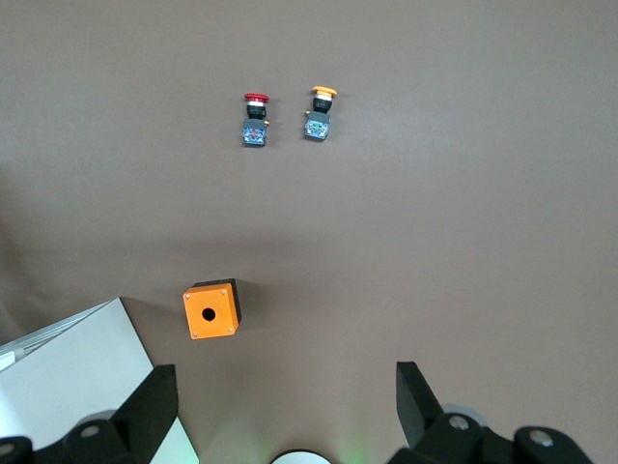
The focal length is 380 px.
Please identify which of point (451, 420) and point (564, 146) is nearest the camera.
Point (451, 420)
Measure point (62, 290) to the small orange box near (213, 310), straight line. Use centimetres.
About 29.7 cm
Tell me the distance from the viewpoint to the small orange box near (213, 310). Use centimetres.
About 59.5 cm
